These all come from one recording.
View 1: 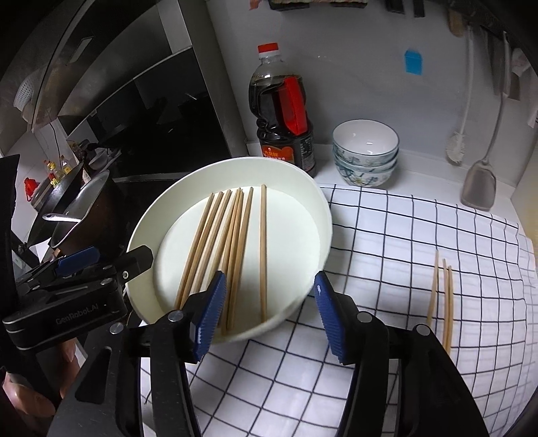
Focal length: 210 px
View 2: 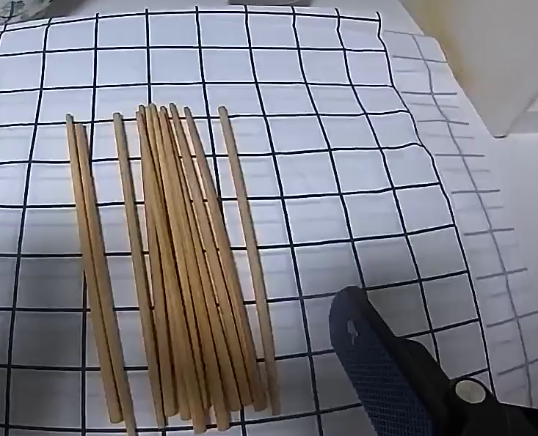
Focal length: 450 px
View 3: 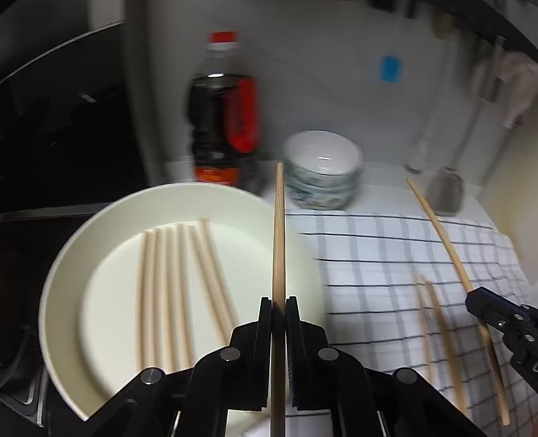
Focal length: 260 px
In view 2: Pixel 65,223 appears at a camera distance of 11.5in.
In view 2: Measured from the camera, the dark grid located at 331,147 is 14.5in away.
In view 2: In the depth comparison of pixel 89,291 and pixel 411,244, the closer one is pixel 89,291.
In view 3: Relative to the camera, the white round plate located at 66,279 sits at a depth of 8.7in.
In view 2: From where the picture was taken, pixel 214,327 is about 10.9in away.
